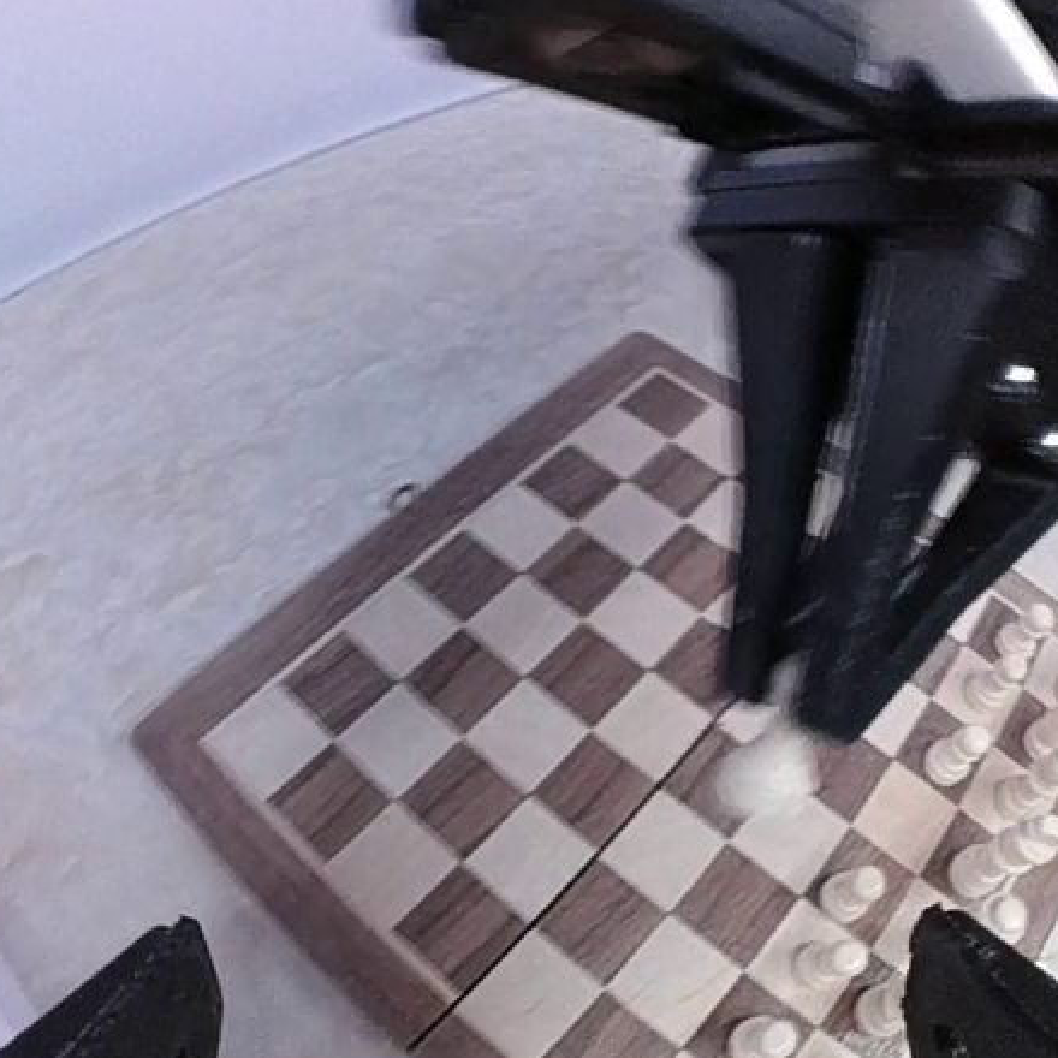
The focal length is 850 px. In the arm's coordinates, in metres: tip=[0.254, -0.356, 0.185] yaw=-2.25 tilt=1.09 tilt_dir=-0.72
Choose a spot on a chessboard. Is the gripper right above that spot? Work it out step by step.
Chessboard: pixel (450, 761)
Going straight down, the gripper lands at: (524, 1045)
Gap right in the picture ≈ -0.023 m
Gap up in the picture ≈ 0.091 m
Picture right, in the arm's axes = (cos(yaw), sin(yaw)) = (cos(-2.25), sin(-2.25)) = (-0.628, -0.778)
Picture up, in the arm's axes = (-sin(yaw), cos(yaw)) = (0.778, -0.628)
Move = gap right × picture right + gap up × picture up = -0.023 × (-0.628, -0.778) + 0.091 × (0.778, -0.628) = (0.085, -0.039) m
Goal = tip + move = (0.254, -0.356) + (0.085, -0.039) = (0.339, -0.395) m
Length of the move = √(0.085² + (-0.039)²) = 0.094 m
Lined up (within 0.02 m)? 0.094 ≥ 0.02, so no
